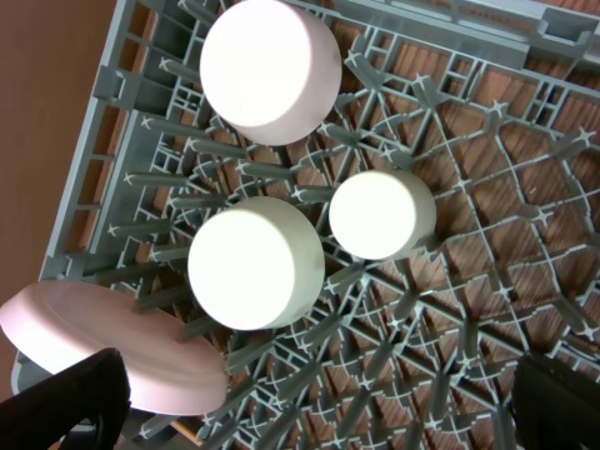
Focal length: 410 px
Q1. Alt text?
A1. Upturned dishes in a grey dish rack

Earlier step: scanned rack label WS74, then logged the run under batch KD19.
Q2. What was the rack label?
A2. The rack label was WS74.

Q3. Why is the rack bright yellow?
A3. The rack isn't yellow; it's a grey-green colour.

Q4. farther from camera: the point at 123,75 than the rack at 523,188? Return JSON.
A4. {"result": true}

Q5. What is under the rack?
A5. The rack is on a brown surface with a visible wood grain.

